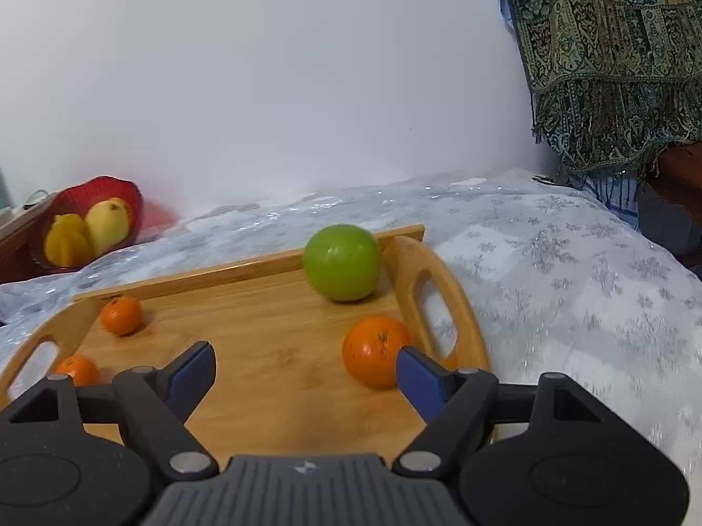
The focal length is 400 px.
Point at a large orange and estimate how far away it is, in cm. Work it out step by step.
Location: (371, 345)
Opposite edges: (362, 382), (386, 316)
Size in the image = sqrt((386 - 362)^2 + (382 - 316)^2) = 70 px
True size ≈ 4.1 cm
Distance from the camera = focal length * true size / size in the image = 400 * 4.1 / 70 = 23.4 cm
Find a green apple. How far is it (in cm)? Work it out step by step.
Location: (342, 257)
Opposite edges: (303, 263), (380, 263)
Size in the image = 380 - 303 = 77 px
True size ≈ 5.7 cm
Distance from the camera = focal length * true size / size in the image = 400 * 5.7 / 77 = 29.6 cm
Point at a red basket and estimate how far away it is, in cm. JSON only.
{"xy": [78, 199], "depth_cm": 64.8}
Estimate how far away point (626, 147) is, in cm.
45.7
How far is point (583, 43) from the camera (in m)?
0.406
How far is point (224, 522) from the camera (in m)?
0.043
